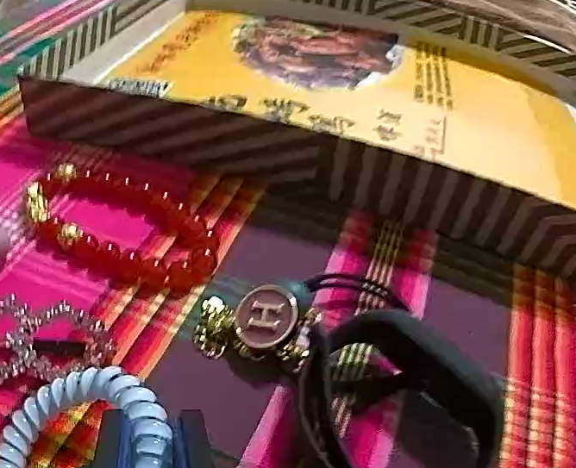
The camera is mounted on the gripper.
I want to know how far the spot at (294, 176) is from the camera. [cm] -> 22.1 centimetres
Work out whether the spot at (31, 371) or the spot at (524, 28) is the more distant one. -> The spot at (524, 28)
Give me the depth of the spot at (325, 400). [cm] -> 13.4 centimetres
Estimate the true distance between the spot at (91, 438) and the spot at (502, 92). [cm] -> 33.3 centimetres
